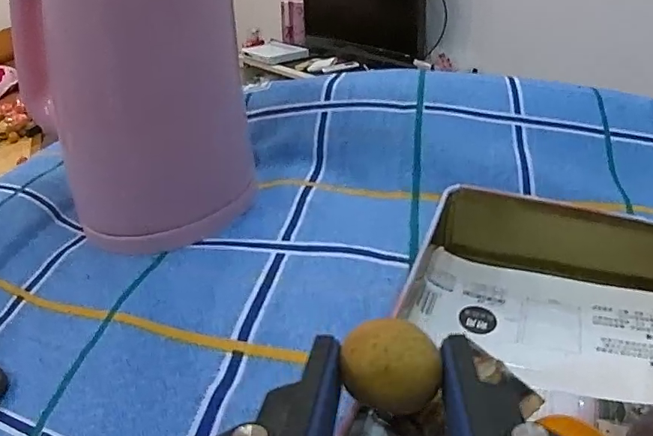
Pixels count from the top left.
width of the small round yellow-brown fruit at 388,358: 1.0 inches
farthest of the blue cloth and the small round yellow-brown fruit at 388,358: the blue cloth
